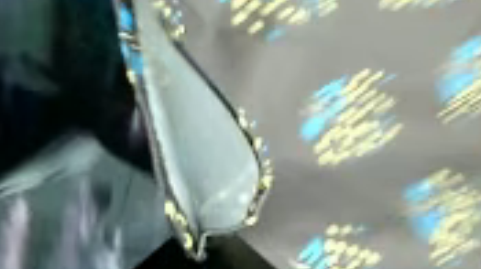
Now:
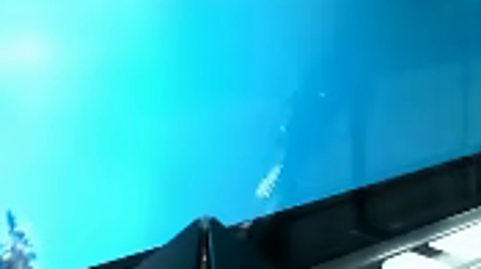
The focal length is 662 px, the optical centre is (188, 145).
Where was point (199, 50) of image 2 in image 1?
out of view
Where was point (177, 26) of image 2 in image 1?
out of view
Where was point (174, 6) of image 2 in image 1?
out of view
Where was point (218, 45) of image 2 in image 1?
out of view
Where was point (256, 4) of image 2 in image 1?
out of view
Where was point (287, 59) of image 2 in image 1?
out of view
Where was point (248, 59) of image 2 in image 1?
out of view
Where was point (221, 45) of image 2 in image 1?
out of view
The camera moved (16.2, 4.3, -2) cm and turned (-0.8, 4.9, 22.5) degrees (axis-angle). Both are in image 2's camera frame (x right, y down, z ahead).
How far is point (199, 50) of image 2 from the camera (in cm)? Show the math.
Match in image 1: out of view, so can't triangulate
Estimated depth ≈ 33.3 cm
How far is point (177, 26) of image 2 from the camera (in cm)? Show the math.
Match in image 1: out of view, so can't triangulate
Estimated depth ≈ 32.5 cm
